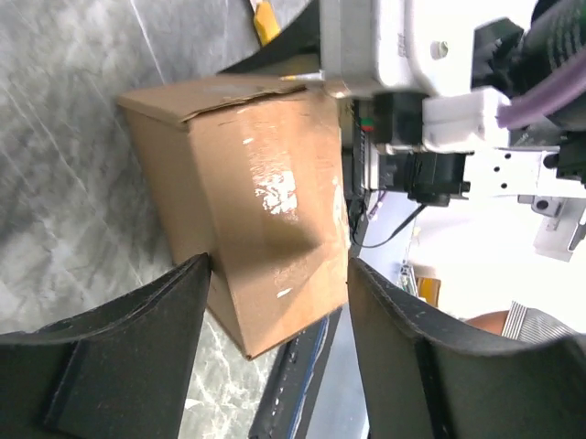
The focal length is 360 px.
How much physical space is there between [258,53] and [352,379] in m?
0.60

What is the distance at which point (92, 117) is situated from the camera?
0.18 m

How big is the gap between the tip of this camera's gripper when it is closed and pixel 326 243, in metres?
0.02

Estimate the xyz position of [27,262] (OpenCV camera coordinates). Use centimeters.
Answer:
(-11.8, 1.8, 15.7)

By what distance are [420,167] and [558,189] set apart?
0.516 feet

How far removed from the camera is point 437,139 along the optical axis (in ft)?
0.34

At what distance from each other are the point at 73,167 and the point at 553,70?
211mm

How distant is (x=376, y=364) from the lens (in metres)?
0.10

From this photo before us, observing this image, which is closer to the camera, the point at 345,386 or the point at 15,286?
the point at 15,286

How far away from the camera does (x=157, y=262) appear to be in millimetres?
223

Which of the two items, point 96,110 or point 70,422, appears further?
point 96,110

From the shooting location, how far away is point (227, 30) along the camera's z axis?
25.2cm

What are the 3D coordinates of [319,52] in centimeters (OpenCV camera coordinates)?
(1.3, -8.1, 17.1)

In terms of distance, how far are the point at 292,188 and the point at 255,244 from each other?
2.6cm

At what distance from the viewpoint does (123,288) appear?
0.20 meters

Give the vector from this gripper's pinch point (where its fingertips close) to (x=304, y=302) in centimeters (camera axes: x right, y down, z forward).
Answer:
(1.2, 1.9, 1.2)

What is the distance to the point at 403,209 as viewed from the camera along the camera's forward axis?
80.0 centimetres

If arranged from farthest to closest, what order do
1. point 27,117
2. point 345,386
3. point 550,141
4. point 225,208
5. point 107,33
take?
point 345,386
point 550,141
point 107,33
point 27,117
point 225,208

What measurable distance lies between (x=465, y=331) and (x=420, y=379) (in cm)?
1.8

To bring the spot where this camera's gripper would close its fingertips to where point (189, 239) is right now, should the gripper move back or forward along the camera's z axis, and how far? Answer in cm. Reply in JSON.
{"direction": "forward", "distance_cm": 2.0}

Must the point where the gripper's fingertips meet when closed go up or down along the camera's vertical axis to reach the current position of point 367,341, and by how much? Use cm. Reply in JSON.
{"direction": "down", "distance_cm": 1.9}

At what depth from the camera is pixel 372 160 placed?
0.531 ft

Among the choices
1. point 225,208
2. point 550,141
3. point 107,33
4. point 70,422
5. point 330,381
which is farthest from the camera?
point 330,381

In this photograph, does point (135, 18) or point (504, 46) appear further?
point (135, 18)

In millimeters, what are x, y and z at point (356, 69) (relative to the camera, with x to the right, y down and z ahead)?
(19, -44, 104)

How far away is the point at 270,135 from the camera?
0.421 feet

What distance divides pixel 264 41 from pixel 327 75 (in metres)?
0.20
